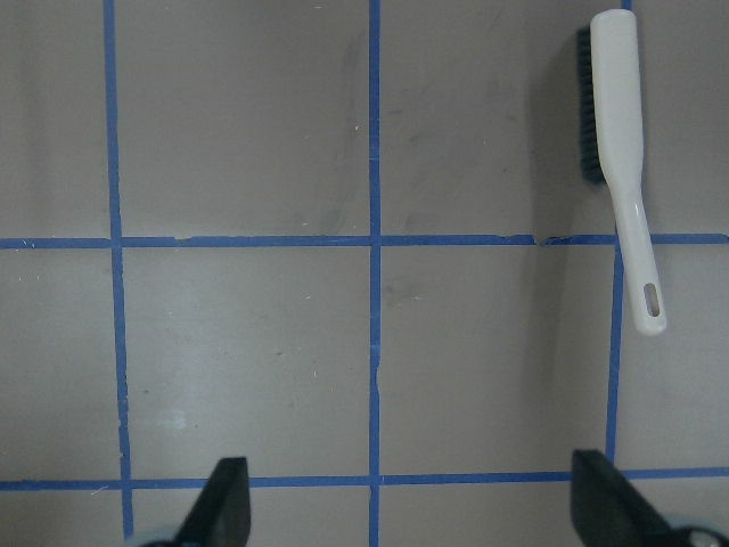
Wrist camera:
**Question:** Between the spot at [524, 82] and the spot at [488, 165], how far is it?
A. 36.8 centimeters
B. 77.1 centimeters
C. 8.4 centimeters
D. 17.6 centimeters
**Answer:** C.

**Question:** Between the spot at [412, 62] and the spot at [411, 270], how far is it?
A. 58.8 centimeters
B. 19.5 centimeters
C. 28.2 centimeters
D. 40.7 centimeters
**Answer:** B.

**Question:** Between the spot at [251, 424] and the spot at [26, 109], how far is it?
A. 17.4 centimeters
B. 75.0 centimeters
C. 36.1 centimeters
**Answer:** C.

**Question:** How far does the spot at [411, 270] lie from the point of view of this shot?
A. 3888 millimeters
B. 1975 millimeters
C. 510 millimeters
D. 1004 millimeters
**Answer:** C.

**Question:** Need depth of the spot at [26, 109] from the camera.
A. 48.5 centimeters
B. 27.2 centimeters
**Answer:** A.

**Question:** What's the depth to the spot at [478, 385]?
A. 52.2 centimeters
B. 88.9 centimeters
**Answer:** A.

